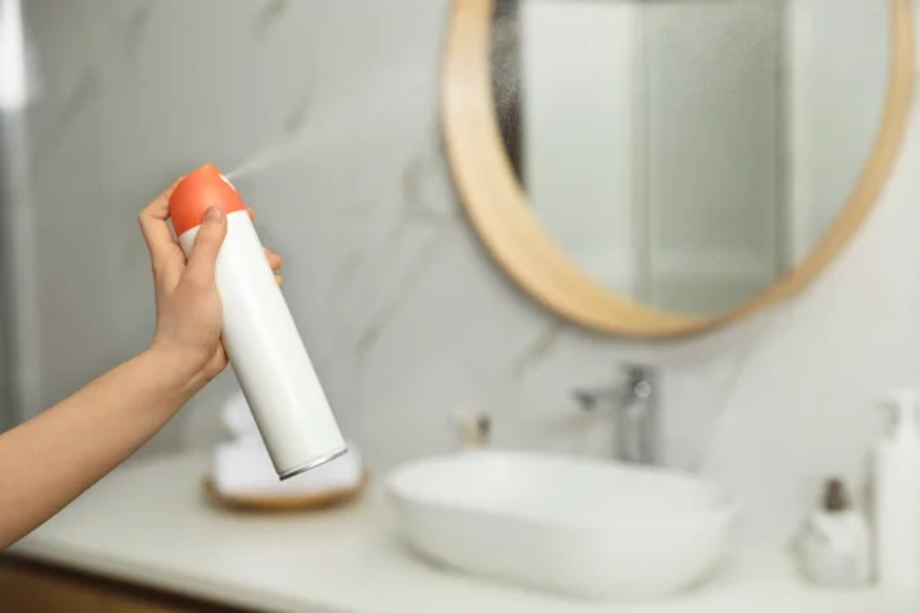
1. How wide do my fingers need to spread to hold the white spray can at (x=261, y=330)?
0.06 meters
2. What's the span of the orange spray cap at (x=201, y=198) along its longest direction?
0.06 meters
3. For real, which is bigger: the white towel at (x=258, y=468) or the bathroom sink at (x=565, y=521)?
the bathroom sink
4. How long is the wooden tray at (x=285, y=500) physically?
0.21 meters
